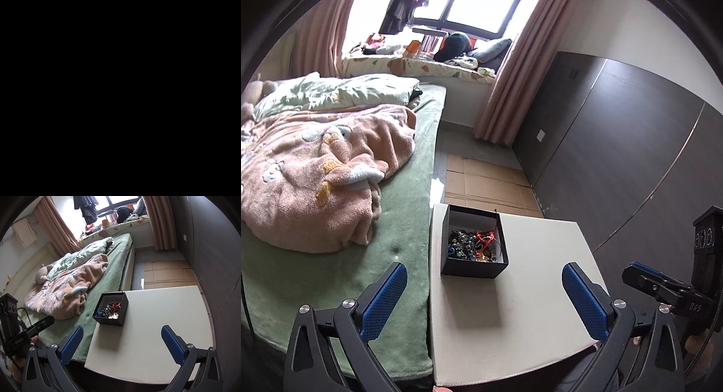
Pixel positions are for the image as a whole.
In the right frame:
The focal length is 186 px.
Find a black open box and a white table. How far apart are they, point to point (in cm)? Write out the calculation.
Black open box: pixel (473, 270), depth ~ 29.8 cm
White table: pixel (542, 287), depth ~ 35.3 cm
Offset in the image plane ~ 15.4 cm
Depth offset = 35.3 - 29.8 = 5.5 cm
Straight-line distance = sqrt(offset in the image plane**2 + depth offset**2) = sqrt(15.4**2 + 5.5**2) = 16.4 cm
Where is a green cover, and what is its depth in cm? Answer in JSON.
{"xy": [410, 211], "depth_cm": 37.1}
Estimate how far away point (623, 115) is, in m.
0.665
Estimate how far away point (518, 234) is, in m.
0.439
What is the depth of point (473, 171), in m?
1.372
